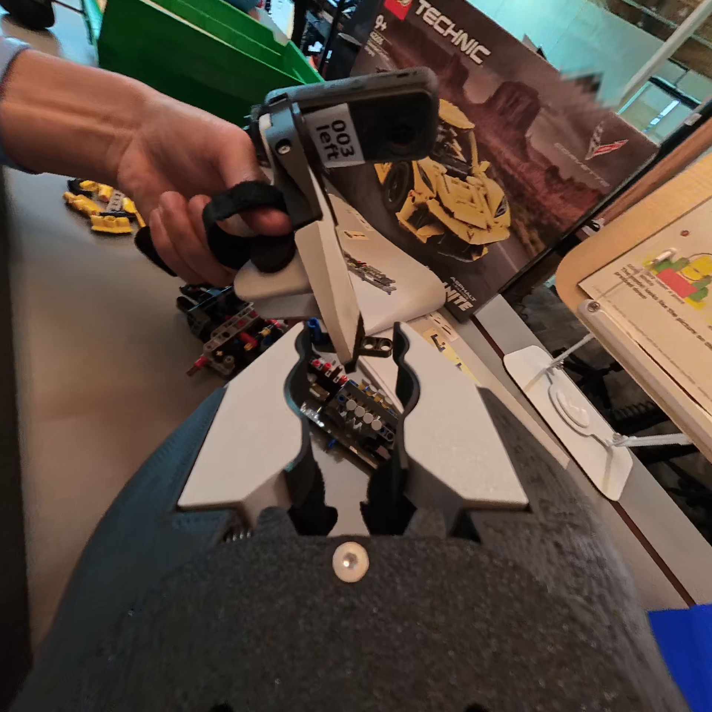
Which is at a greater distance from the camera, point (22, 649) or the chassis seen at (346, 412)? chassis seen at (346, 412)
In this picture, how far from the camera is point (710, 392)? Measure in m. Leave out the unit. 0.296
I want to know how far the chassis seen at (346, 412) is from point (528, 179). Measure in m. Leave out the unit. 0.346
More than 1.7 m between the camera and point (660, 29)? Yes
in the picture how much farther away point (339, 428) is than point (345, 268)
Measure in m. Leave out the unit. 0.099
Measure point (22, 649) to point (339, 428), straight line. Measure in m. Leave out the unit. 0.180
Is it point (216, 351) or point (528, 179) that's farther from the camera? point (528, 179)
